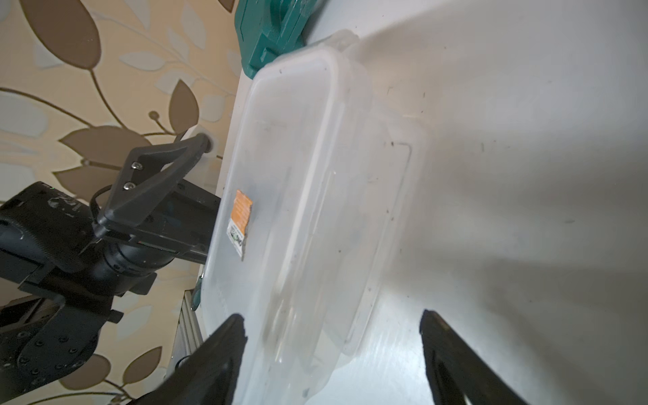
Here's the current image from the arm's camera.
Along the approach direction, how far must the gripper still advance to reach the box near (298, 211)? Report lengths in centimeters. 2.3 cm
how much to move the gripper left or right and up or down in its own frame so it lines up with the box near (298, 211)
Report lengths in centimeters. left 1.4 cm, up 4.0 cm
